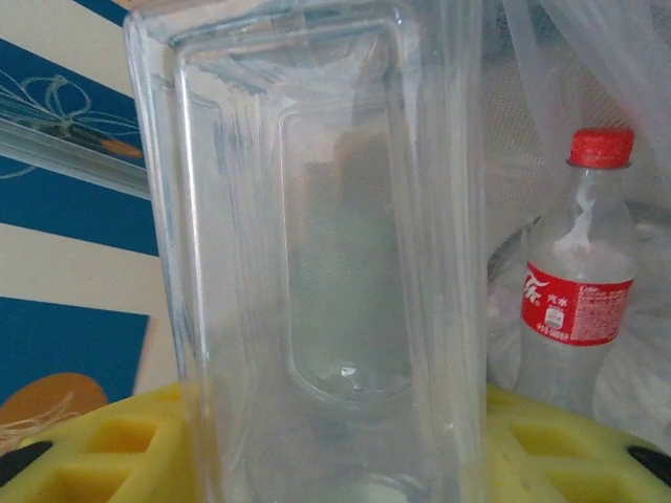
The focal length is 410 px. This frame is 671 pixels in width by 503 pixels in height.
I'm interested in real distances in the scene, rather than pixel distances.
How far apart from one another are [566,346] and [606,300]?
3.9 cm

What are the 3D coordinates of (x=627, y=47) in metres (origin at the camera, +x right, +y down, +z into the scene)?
(0.102, -0.071, 0.141)

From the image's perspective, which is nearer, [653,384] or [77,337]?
[653,384]

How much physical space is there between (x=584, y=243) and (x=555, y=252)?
0.016m

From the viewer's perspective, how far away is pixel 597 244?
0.241 m

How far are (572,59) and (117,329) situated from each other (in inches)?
29.40

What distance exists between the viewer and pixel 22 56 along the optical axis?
1.362 feet

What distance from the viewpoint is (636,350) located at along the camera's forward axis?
0.321 meters

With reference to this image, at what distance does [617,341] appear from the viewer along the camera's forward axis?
1.091 ft

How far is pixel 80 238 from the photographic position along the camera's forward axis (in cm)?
67.6

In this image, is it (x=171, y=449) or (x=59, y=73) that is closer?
(x=171, y=449)

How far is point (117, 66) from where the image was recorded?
0.409 meters

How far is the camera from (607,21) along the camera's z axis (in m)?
0.138

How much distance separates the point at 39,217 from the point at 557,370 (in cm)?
72.3

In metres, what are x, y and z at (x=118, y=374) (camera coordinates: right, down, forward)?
(-0.371, 0.213, 0.708)

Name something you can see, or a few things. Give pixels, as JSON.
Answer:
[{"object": "clear square-sided bottle", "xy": [326, 261]}]

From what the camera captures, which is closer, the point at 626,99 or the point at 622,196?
the point at 626,99

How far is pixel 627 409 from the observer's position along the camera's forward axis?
0.314 m
